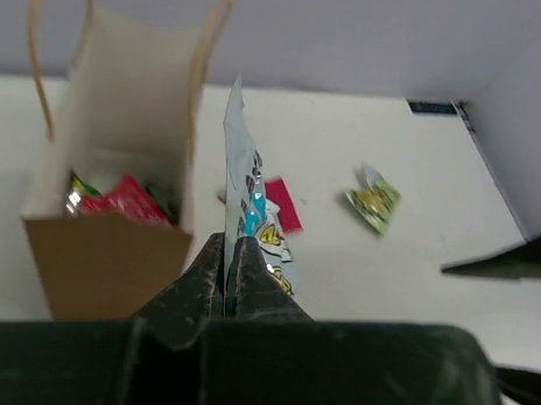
What depth does the camera see the point at <34, 108> at, in centimetres? Just the number.
61.4
So how far away from us is the red-pink packet at <130, 199> in this picture, in centimetres? Just the number.
51.1
the depth at the small yellow-green packet at <371, 197>, in centimetres? Just the number.
70.4
Which sits in front relative to the camera, the point at <279, 43> or the point at <160, 52>?
point at <160, 52>
In the actual world, the small yellow-green packet at <371, 197> is how far from the red-pink packet at <130, 199>, in centimetres? Just the number.
36.7
Less than 40 cm from the camera: is that where the point at <292, 185> is? Yes or no?
No.
If I drew a straight line from the point at <34, 108> to the point at <279, 43>, how long would it be, in centimetres? Just the number.
36.6
Which one is less deep in the scene, the point at <429, 42> or the point at <22, 59>?
point at <22, 59>
